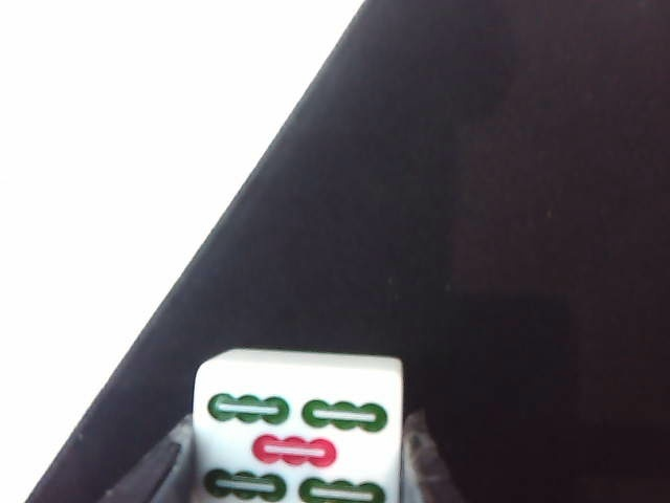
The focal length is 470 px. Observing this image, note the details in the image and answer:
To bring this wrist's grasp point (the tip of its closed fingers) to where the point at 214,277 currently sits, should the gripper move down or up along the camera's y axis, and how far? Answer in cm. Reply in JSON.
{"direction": "up", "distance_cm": 3.2}

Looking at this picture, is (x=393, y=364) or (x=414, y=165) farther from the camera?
(x=414, y=165)

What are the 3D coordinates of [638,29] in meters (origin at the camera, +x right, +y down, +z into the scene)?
(0.073, -0.055, 0.117)

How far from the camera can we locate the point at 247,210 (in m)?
0.124

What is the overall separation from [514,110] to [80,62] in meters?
0.118

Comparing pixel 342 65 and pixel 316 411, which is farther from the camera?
pixel 342 65

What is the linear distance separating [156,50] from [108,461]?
0.110 meters

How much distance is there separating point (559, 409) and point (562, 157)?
6.1 cm

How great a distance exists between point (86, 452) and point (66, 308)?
0.125 ft

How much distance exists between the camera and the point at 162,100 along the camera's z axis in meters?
0.130

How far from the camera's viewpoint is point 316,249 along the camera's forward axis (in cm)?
12.2

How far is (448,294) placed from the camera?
0.388 feet

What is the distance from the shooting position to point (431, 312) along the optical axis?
119 millimetres

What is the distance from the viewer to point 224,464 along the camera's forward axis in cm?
9.6

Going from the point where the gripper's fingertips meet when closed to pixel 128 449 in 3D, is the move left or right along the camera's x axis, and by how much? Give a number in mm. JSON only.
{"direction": "left", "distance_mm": 47}

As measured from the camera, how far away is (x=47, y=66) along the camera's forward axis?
13.3 centimetres

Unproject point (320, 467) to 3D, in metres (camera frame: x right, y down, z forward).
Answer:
(-0.005, 0.043, 0.096)

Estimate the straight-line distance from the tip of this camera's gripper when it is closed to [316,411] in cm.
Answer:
0.7

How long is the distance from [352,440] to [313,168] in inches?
2.60

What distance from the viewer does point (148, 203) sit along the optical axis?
12.9 centimetres

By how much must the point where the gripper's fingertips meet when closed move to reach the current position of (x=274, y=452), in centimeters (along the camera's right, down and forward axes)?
(-0.5, 0.2, 0.1)

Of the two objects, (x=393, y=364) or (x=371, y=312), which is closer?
(x=393, y=364)

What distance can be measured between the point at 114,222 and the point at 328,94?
67 millimetres

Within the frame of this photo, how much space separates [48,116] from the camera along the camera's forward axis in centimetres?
13.2

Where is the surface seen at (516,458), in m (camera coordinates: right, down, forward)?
(0.042, 0.050, 0.116)
